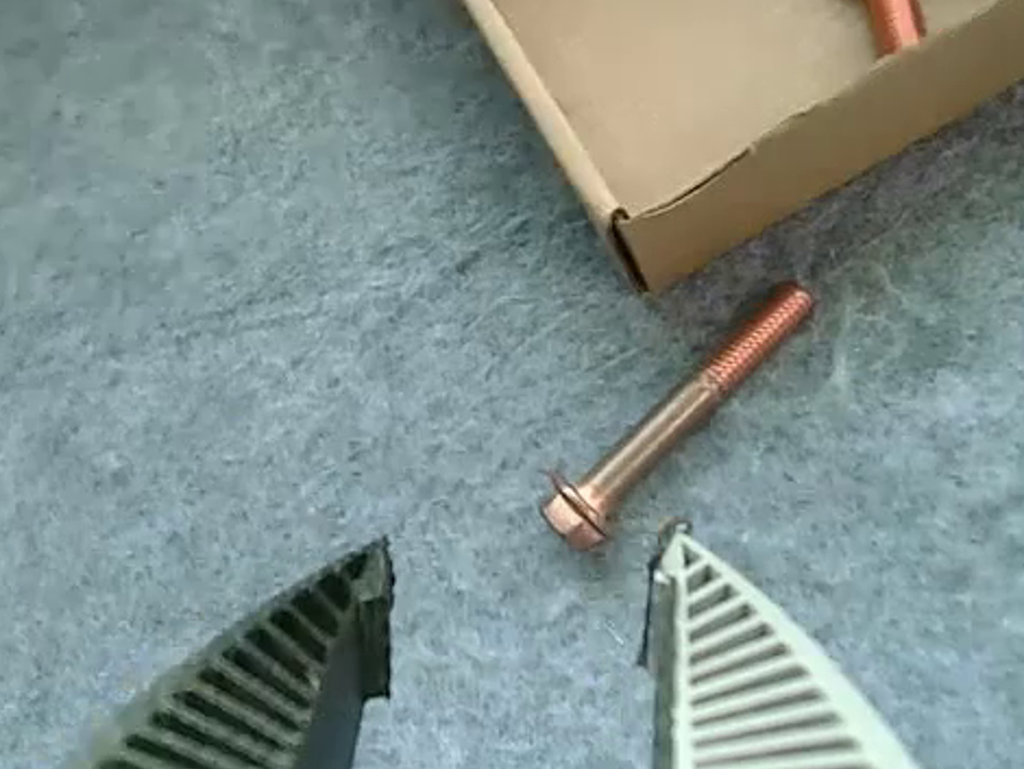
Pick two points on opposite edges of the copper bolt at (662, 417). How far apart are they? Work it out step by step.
Actual size ≈ 7.5 cm
Endpoints: (556, 533), (785, 284)
Apparent size = √((785 − 556)² + (533 − 284)²) = 338 px
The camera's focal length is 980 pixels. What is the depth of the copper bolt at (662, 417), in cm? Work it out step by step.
Distance from the camera = focal length × actual size ÷ apparent size = 980 × 7.5 ÷ 338 = 21.7 cm
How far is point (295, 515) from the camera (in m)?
0.253
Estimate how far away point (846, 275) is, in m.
0.217
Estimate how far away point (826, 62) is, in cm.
22.5
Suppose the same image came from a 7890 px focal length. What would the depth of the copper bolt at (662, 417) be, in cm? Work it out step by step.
Distance from the camera = focal length × actual size ÷ apparent size = 7890 × 7.5 ÷ 338 = 175.1 cm
